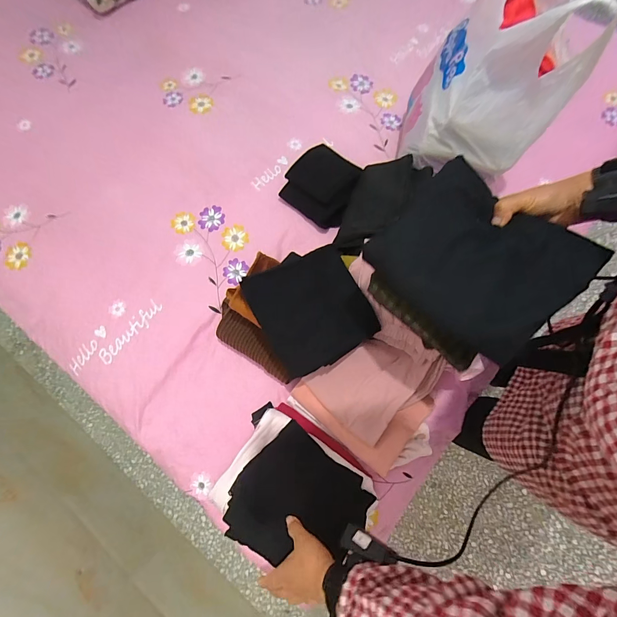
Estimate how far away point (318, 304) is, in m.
0.580
